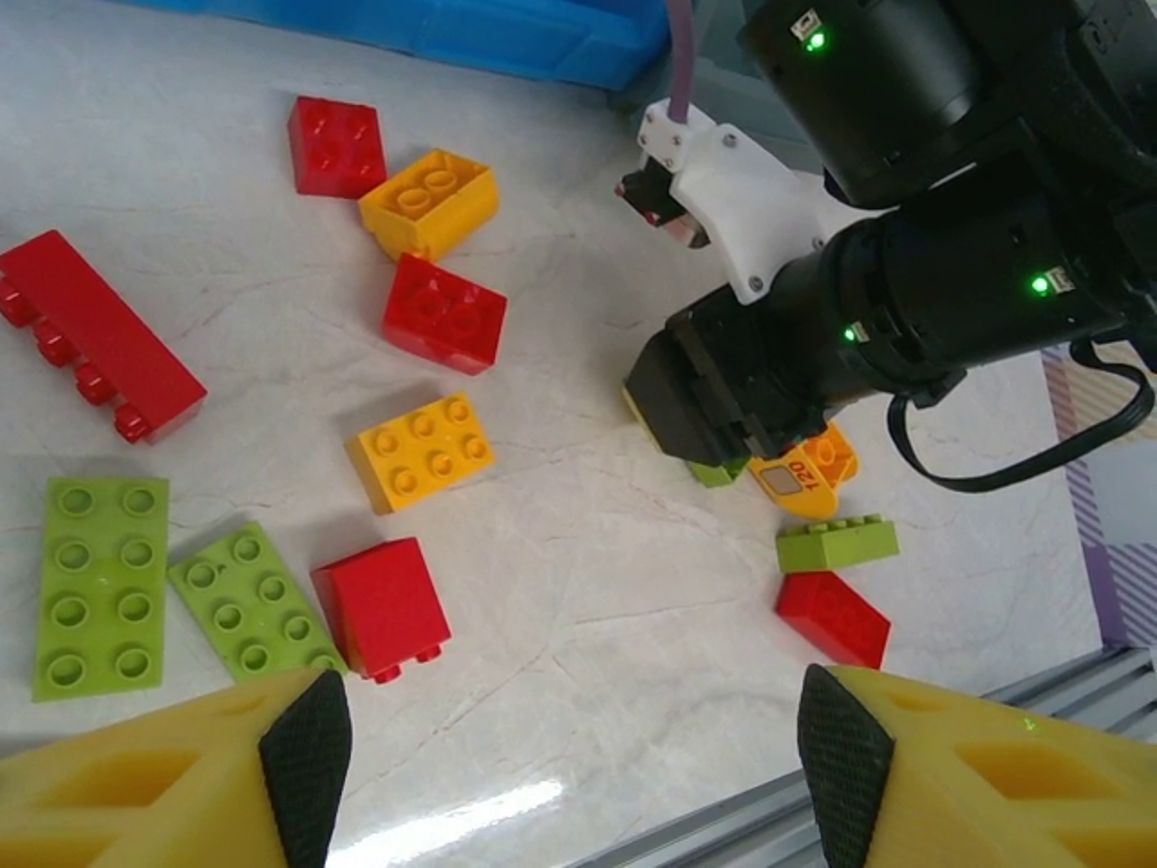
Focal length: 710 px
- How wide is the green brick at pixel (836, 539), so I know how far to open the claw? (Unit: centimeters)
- 2.4 centimeters
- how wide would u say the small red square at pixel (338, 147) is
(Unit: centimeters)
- 3.5 centimeters
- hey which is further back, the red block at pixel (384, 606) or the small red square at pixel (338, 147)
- the small red square
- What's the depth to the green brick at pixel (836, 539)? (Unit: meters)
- 0.369 meters
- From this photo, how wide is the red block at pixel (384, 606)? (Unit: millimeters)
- 38 millimeters
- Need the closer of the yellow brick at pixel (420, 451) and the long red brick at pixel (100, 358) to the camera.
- the long red brick
